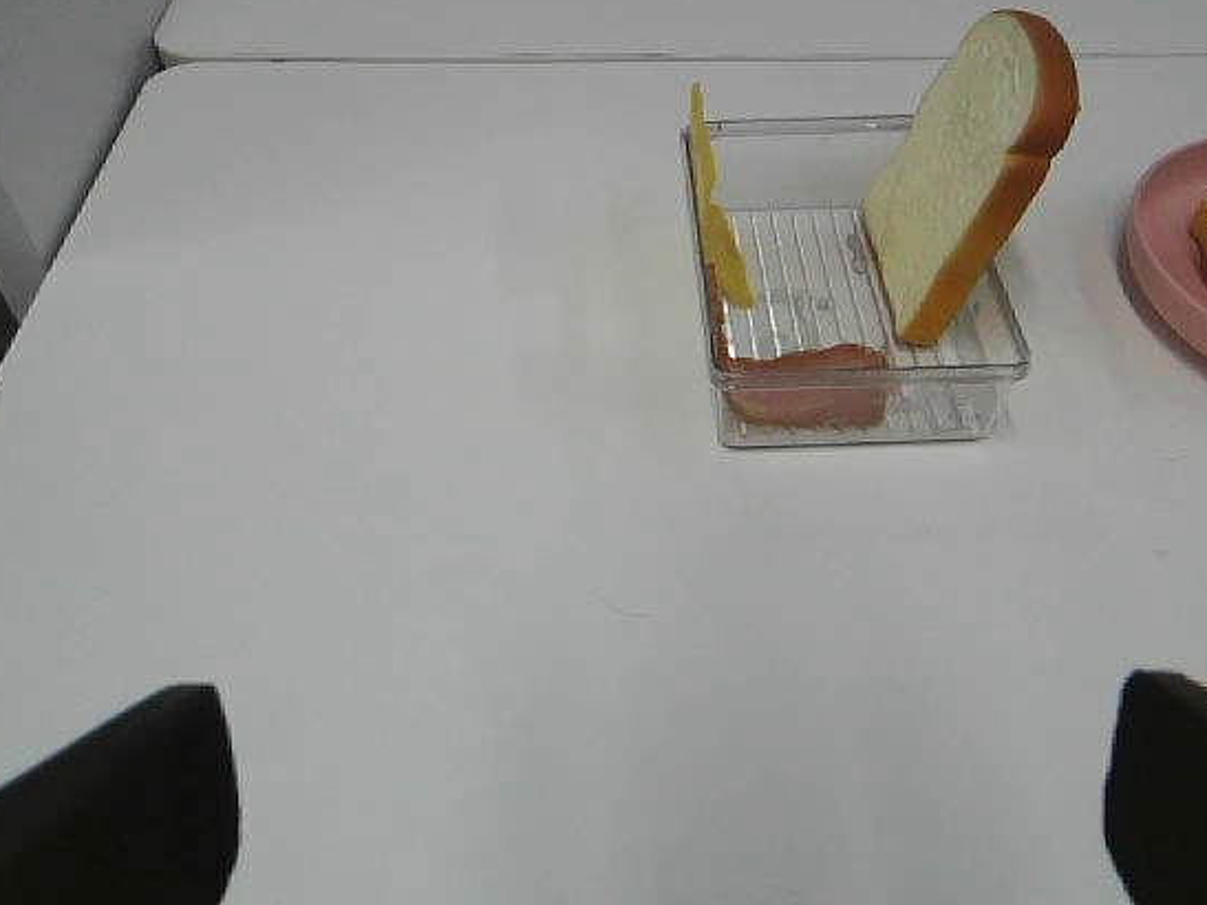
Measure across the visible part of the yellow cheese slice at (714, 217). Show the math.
Physical span ≈ 9.1 cm
Opposite edges: (690, 125), (738, 306)
Apparent span = √((738 - 690)² + (306 - 125)²) = 187 px
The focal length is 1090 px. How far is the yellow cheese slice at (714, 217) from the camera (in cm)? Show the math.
Depth = focal length · physical span / apparent span = 1090 · 9.1 / 187 = 53.0 cm
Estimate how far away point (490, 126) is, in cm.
63.7
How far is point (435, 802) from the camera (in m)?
0.369
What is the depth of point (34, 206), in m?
0.543
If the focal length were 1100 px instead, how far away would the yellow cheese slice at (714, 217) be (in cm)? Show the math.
Depth = focal length · physical span / apparent span = 1100 · 9.1 / 187 = 53.5 cm
